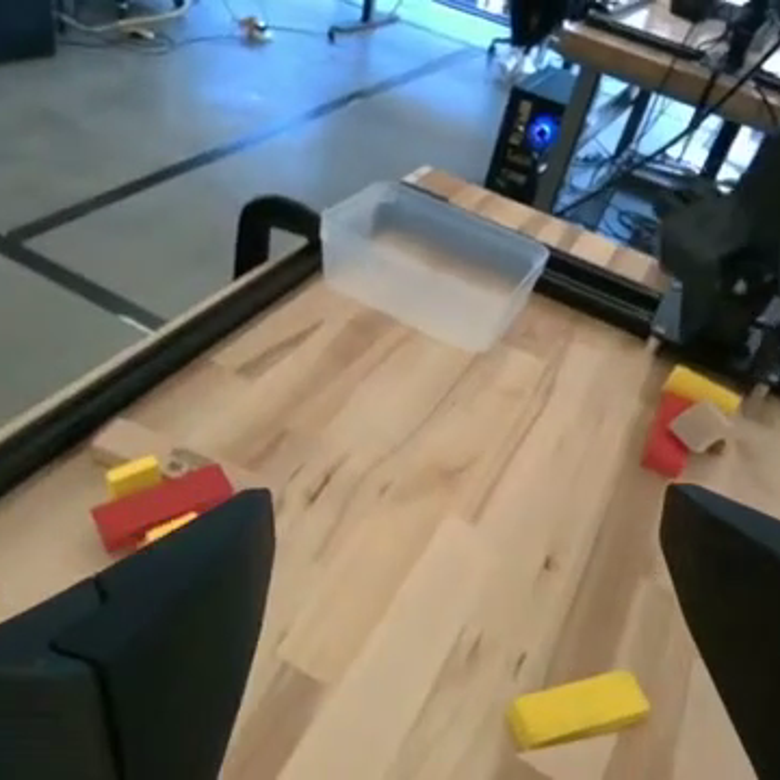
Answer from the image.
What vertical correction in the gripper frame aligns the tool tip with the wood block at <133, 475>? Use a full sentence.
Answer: For the arm to point straight at the wood block at <133, 475>, its up/down shift in the gripper's own frame is 12.8 cm down.
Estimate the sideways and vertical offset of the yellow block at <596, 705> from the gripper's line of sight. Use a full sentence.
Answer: In the plane perpendicular to the gripper's axis, the tool must move to align with the yellow block at <596, 705> by 9.2 cm right and 22.7 cm down.
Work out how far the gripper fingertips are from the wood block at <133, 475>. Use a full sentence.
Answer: Distance from the claw tips to the wood block at <133, 475> is estimated at 34.6 cm.
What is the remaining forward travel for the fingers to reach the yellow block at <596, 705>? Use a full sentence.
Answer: In the pointing direction, the distance still to close between the jaws and the yellow block at <596, 705> is 19.9 cm.
